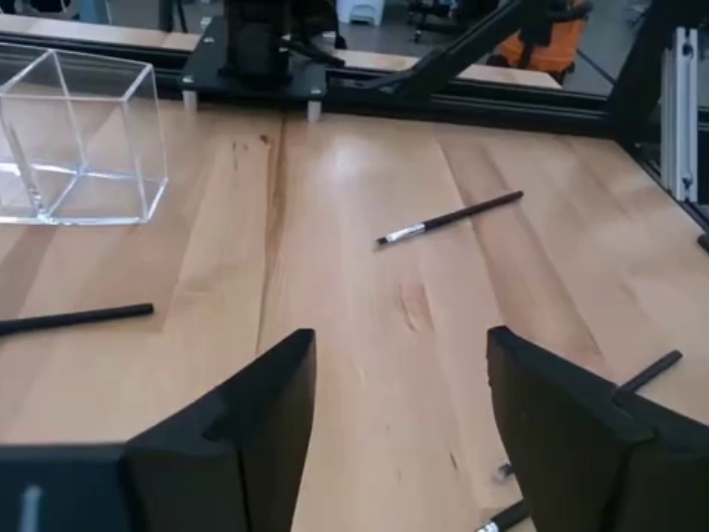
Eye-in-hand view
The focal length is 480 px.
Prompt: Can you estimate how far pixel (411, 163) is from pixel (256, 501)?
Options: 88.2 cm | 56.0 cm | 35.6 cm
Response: 35.6 cm

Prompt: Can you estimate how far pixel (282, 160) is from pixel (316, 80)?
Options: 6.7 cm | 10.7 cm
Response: 10.7 cm

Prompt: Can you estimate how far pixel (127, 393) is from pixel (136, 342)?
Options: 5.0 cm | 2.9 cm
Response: 2.9 cm

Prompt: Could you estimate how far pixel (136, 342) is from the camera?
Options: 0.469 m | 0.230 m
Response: 0.230 m

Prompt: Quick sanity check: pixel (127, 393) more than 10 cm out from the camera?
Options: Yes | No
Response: Yes

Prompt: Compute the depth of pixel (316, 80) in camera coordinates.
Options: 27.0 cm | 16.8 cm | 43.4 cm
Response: 43.4 cm

